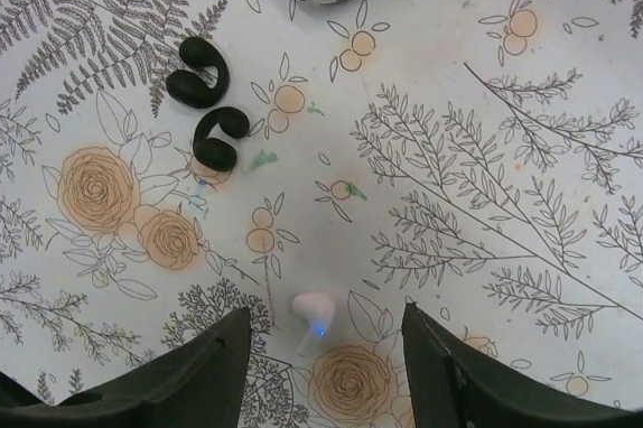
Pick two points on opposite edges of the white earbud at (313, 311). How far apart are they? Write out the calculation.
Actual span ≈ 2.5 cm
Endpoints: (313, 292), (313, 345)
Span in pixels = 345 - 292 = 53 px
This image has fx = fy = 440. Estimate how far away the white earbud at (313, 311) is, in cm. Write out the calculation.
Depth = focal length * actual span / span in pixels = 440 * 2.5 / 53 = 20.8 cm
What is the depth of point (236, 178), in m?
0.192
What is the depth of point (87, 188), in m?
0.202
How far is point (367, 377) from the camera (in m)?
0.201
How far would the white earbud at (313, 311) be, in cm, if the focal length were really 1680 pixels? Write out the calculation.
Depth = focal length * actual span / span in pixels = 1680 * 2.5 / 53 = 79.2 cm
